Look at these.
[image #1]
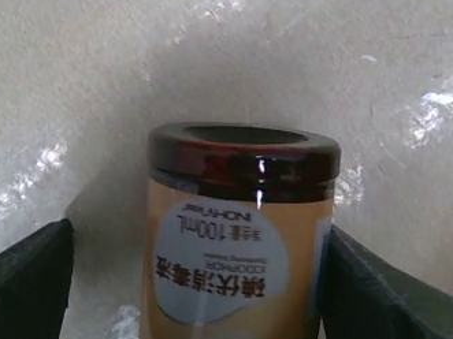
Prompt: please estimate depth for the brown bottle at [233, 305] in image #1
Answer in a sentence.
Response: It's about 11.3 cm away.

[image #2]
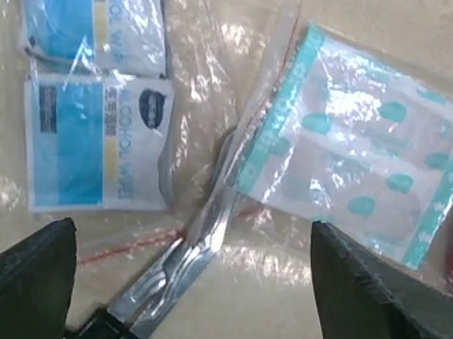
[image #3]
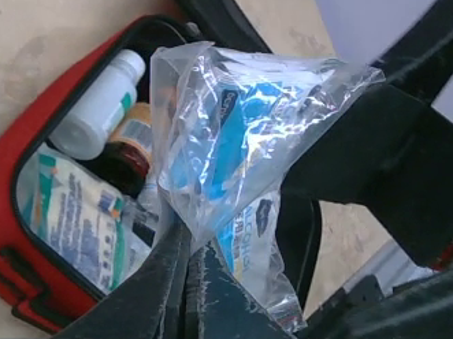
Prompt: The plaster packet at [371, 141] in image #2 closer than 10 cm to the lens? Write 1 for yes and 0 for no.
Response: 0

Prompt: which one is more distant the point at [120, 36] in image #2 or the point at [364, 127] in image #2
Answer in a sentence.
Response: The point at [364, 127] in image #2 lies farther out.

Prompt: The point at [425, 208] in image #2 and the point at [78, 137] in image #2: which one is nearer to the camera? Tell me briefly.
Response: Going with the point at [78, 137] in image #2.

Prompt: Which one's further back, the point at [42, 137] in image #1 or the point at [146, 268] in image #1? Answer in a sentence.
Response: The point at [42, 137] in image #1 is further away.

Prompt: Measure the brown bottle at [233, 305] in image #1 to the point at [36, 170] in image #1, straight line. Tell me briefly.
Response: Roughly 7.0 cm.

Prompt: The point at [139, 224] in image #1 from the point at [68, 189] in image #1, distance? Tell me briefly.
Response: Best guess: 2.2 cm.

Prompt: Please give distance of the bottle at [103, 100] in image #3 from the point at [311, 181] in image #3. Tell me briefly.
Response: About 23.2 cm, straight-line.

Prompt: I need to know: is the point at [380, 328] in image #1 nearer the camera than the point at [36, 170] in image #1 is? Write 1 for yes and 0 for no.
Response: 1

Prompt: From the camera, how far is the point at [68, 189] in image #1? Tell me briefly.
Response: Close to 14.8 cm.

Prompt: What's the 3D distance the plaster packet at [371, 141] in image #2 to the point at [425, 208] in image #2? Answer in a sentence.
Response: The distance is about 3.8 cm.

